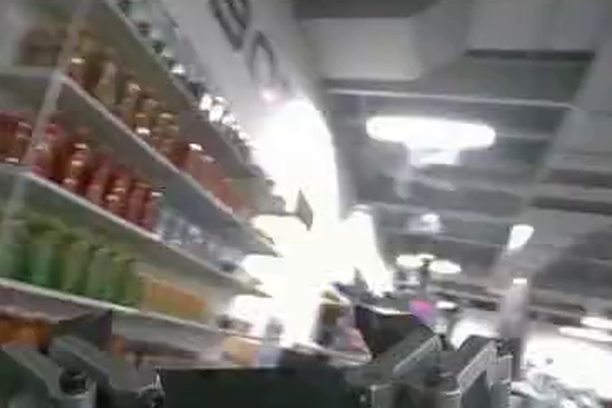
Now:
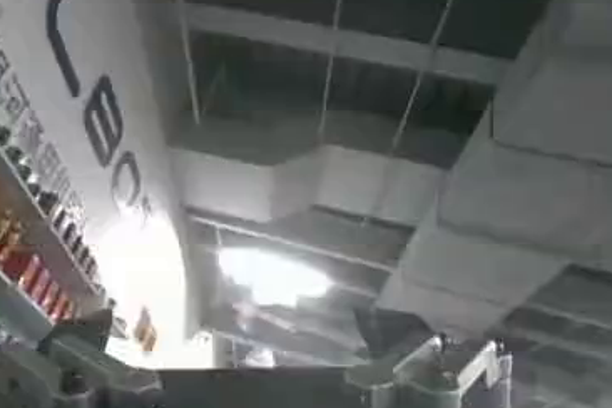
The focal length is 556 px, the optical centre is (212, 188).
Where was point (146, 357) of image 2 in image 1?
[310, 233]
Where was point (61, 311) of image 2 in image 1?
[224, 195]
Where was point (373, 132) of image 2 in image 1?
out of view
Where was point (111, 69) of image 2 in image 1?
out of view
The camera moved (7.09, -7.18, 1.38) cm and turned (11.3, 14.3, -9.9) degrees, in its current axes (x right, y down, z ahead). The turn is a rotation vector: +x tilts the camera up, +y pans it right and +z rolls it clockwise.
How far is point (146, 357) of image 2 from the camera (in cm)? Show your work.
Same point in image 1: (310, 233)
Lens distortion: small
Corrected for the turn = (310, 233) rotated by (-11.3, -14.3, 9.9) degrees = (152, 350)
Disparity in y = 350 - 357 = -7 px, too small to triangulate
Depth ≈ 613.6 cm
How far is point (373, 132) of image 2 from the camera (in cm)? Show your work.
Same point in image 1: out of view, so can't triangulate
Depth ≈ 507.4 cm
